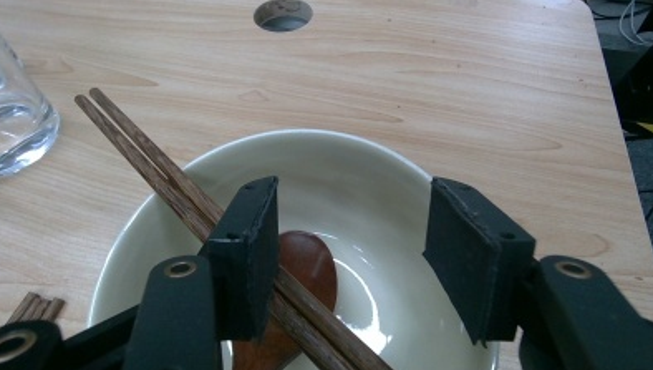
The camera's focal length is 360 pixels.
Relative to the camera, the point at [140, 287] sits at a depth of 12.0 cm.
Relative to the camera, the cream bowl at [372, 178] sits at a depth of 14.3 cm.
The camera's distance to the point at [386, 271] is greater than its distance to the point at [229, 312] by 8.4 cm.
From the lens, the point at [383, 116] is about 23.7 cm away.
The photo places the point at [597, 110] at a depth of 23.7 cm.
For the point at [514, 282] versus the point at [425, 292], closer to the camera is the point at [514, 282].
